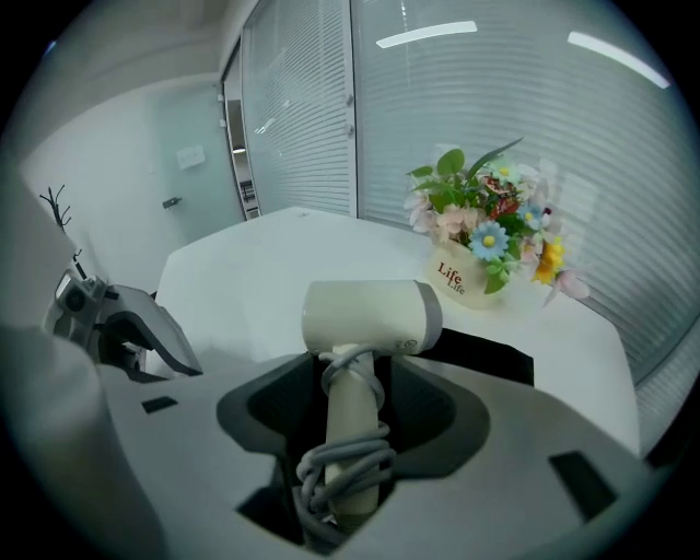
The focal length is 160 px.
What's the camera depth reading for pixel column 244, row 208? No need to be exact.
~1802 mm

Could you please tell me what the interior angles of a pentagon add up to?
540 degrees

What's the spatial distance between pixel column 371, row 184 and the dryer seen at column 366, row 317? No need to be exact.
~471 mm

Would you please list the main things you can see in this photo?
Hair dryer, potted flowers, white table, gripper, glass partition with blinds, door, coat rack

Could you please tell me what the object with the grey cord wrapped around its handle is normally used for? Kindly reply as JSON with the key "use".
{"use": "drying hair"}

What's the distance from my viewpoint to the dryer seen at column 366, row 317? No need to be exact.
~118 mm

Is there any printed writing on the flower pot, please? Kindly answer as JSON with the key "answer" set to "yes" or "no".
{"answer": "yes"}

